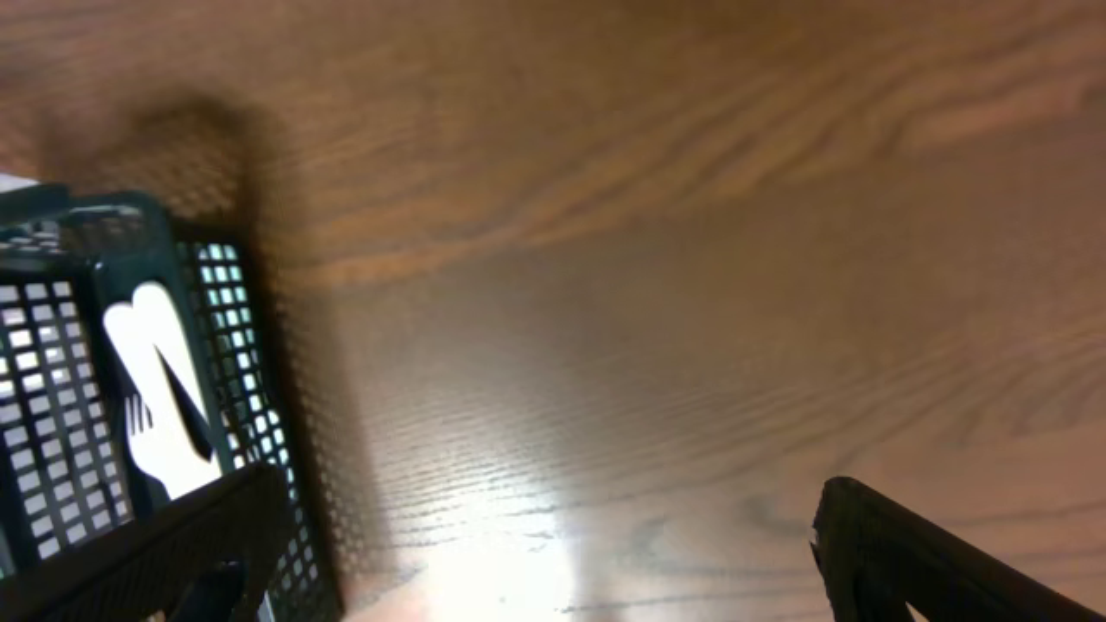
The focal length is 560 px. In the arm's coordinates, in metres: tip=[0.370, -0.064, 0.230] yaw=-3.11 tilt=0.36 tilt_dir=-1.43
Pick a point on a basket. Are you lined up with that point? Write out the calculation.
Basket: at (87, 247)
Where the gripper would land: (566, 339)
Gap right in the image: about -0.269 m
Gap up in the image: about 0.053 m
Image right, in the arm's axes = (cos(yaw), sin(yaw)) = (cos(-3.11), sin(-3.11)) = (-1.000, -0.032)
Image up, in the arm's axes = (-sin(yaw), cos(yaw)) = (0.032, -1.000)
Move = gap right * image right + gap up * image up = -0.269 * (-1.000, -0.032) + 0.053 * (0.032, -1.000) = (0.271, -0.044) m
New position = tip + move = (0.370, -0.064) + (0.271, -0.044) = (0.641, -0.108) m
Distance to move = sqrt(0.271^2 + (-0.044)^2) = 0.275 m
Lined up (within 0.02 m)? 0.275 >= 0.02, so no
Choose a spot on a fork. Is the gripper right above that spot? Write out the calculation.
Fork: at (166, 458)
Where the gripper would land: (566, 339)
Gap right in the image: about -0.246 m
Gap up in the image: about -0.076 m
Image right, in the arm's axes = (cos(yaw), sin(yaw)) = (cos(-3.11), sin(-3.11)) = (-1.000, -0.032)
Image up, in the arm's axes = (-sin(yaw), cos(yaw)) = (0.032, -1.000)
Move = gap right * image right + gap up * image up = -0.246 * (-1.000, -0.032) + (-0.076) * (0.032, -1.000) = (0.244, 0.084) m
New position = tip + move = (0.370, -0.064) + (0.244, 0.084) = (0.614, 0.020) m
Distance to move = sqrt(0.244^2 + 0.084^2) = 0.258 m
Lined up (within 0.02 m)? 0.258 >= 0.02, so no
